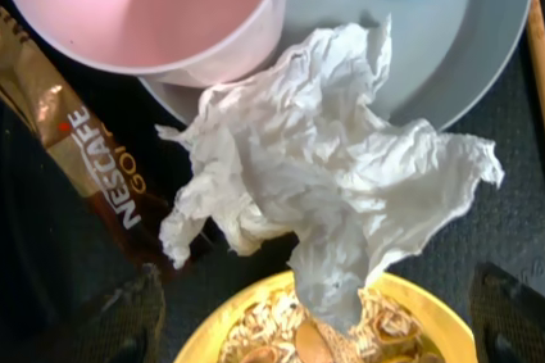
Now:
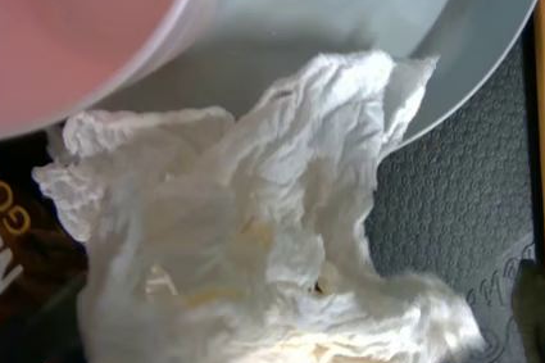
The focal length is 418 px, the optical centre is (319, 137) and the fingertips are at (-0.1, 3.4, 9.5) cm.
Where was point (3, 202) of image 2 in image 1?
[130, 168]
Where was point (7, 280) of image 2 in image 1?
[131, 222]
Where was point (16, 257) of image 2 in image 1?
[137, 208]
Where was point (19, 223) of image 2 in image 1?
[139, 186]
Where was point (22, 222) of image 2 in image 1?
[141, 186]
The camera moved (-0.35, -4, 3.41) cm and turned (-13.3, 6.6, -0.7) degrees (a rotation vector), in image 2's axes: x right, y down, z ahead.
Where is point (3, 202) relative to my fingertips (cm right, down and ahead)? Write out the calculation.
In image 1: (130, 168)
Lens distortion: small
Without the rotation = (130, 168) rotated by (13.3, -6.6, 0.7) degrees = (66, 66)
Shift in y = 66 - 202 = -136 px
Pixels from centre = 66 - 137 = -71 px
Depth = (focal length * move down - pixels from centre * move ahead) / shift = (418 * (-4) - (-71) * 3.41) / (-136) = (-1672 - (-242.11)) / (-136) = -1429.89 / (-136) = 10.5 cm
Right of the camera ~ -8.1 cm
Down from the camera ~ 1.6 cm
From the fingertips = (right, down, depth) - fingertips = (-8.1, 1.6, 10.5) - (-0.1, 3.4, 9.5) = (-8.0, -1.8, 1.0) cm
Between the fingers? no
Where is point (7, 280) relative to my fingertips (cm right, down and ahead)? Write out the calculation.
In image 1: (131, 222)
Lens distortion: small
Without the rotation = (131, 222) rotated by (13.3, -6.6, 0.7) degrees = (74, 123)
Shift in y = 123 - 280 = -157 px
Pixels from centre = 123 - 137 = -14 px
Depth = (focal length * move down - pixels from centre * move ahead) / shift = (418 * (-4) - (-14) * 3.41) / (-157) = (-1672 - (-47.74)) / (-157) = -1624.26 / (-157) = 10.3 cm
Right of the camera = (x - centre x) * depth / focal length = (7 - 319) * 10.3 / 418 = -7.7 cm
Down from the camera = (y - centre y) * depth / focal length = (280 - 137) * 10.3 / 418 = 3.5 cm
From the fingertips = (right, down, depth) - fingertips = (-7.7, 3.5, 10.3) - (-0.1, 3.4, 9.5) = (-7.6, 0.1, 0.8) cm
Between the fingers? no
